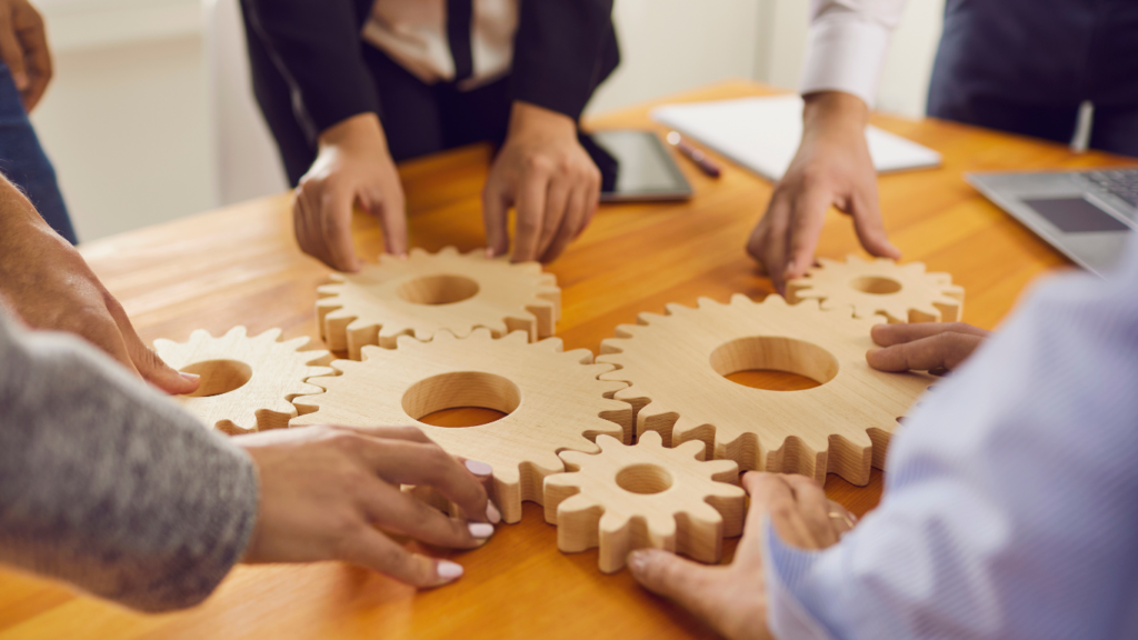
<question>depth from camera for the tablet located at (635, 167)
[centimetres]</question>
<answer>104.0 cm</answer>
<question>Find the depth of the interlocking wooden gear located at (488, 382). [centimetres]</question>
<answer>70.7 cm</answer>
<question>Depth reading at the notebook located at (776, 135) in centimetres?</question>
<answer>111.2 cm</answer>
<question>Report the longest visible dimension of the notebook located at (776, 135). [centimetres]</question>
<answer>29.0 cm</answer>
